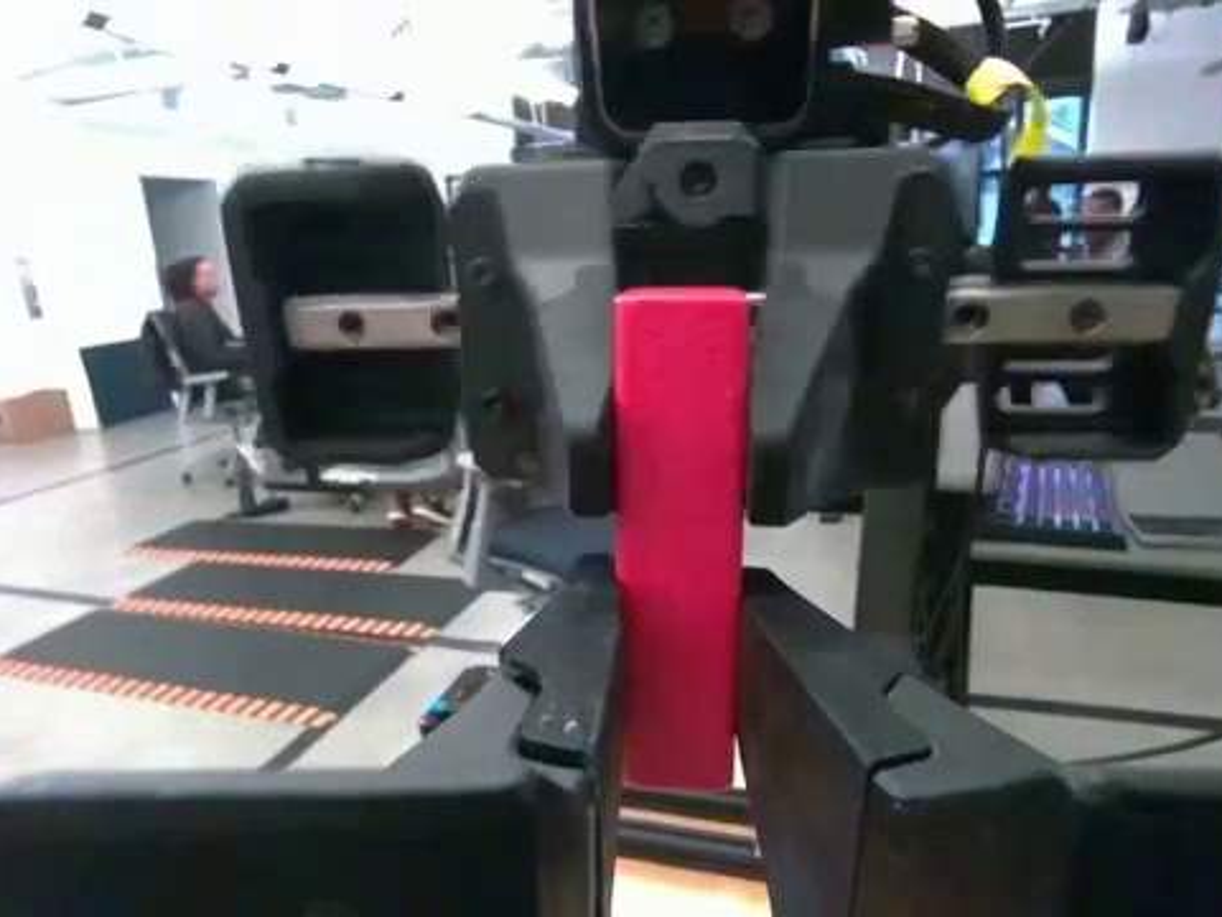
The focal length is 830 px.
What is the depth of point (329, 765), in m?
2.207
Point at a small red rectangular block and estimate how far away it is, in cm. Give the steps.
Pixel: (681, 322)
Opposite edges: (682, 289), (682, 785)
Apparent size = 785 - 289 = 496 px
True size: about 5.8 cm
Distance = focal length * true size / apparent size = 830 * 5.8 / 496 = 9.7 cm
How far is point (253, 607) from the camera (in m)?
3.219
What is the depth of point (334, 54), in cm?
503.2
